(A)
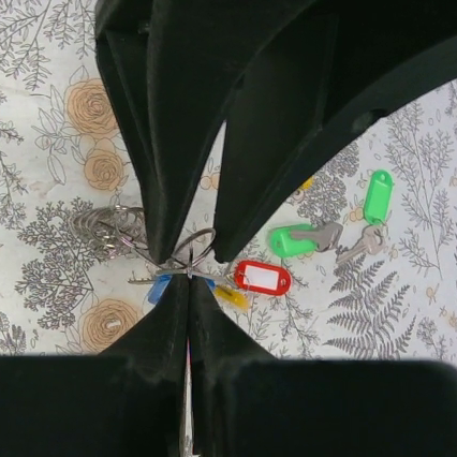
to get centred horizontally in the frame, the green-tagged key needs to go left.
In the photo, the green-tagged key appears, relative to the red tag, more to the right.
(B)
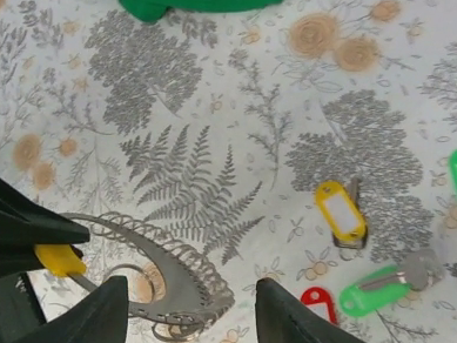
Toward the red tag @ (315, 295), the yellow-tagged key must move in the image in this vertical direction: down.
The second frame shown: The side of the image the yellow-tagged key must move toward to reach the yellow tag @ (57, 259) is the left.
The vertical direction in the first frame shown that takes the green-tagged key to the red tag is down.
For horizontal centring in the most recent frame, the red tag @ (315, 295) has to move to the left.
